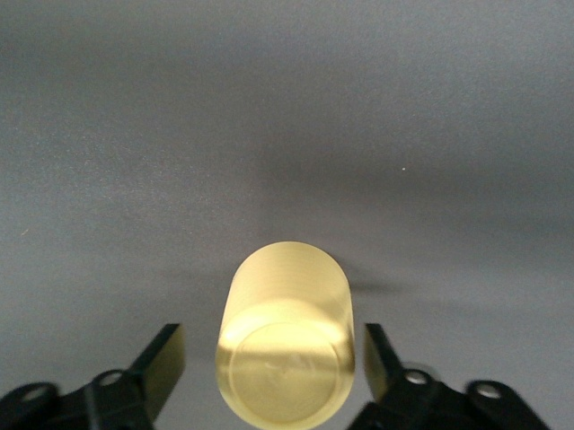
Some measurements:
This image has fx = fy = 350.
- point (27, 357) z-depth: 0.23 meters
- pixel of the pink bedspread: Not in frame
- viewer distance to point (416, 279): 0.22 meters
- yellow cup in view: Yes
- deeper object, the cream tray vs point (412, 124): Can't see any cream tray
